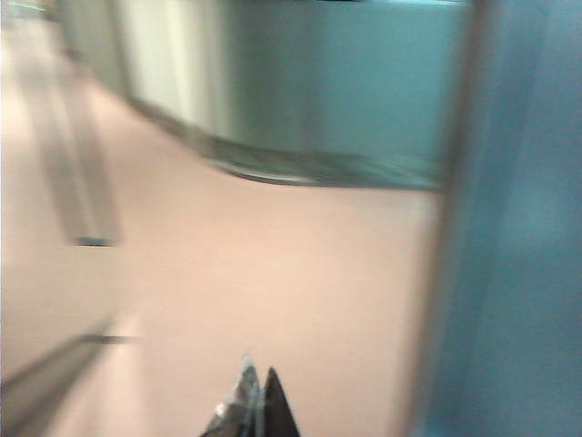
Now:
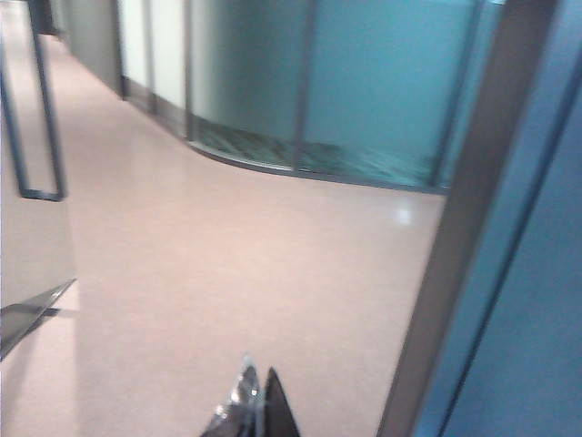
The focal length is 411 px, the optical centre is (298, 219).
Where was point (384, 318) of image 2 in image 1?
[400, 322]
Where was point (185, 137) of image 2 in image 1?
[206, 155]
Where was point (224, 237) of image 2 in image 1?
[249, 253]
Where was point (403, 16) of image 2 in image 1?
[403, 27]
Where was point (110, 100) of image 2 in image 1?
[132, 121]
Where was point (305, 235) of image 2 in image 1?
[323, 245]
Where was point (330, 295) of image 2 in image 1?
[349, 303]
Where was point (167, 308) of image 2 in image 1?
[205, 325]
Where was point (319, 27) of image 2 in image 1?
[324, 45]
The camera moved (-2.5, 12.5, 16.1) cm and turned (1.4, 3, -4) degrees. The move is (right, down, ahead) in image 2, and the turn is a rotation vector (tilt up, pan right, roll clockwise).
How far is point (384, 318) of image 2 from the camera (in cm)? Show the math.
In image 1: (400, 322)
Lens distortion: small
Without the rotation = (400, 322) rotated by (-1.4, -3, 4) degrees = (370, 338)
Shift in y = 338 - 318 = 20 px
Pixels from centre = 338 - 219 = 119 px
Depth = (focal length · move down - pixels from centre · move ahead) / shift = (411 · 12.5 - 119 · 16.1) / 20 = (5137.5 - 1915.9) / 20 = 3221.6 / 20 = 161.1 cm
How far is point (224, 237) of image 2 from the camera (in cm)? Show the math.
In image 1: (249, 253)
Lens distortion: small
Without the rotation = (249, 253) rotated by (-1.4, -3, 4) degrees = (224, 259)
Shift in y = 259 - 237 = 22 px
Pixels from centre = 259 - 219 = 40 px
Depth = (focal length · move down - pixels from centre · move ahead) / shift = (411 · 12.5 - 40 · 16.1) / 22 = (5137.5 - 644) / 22 = 4493.5 / 22 = 204.2 cm
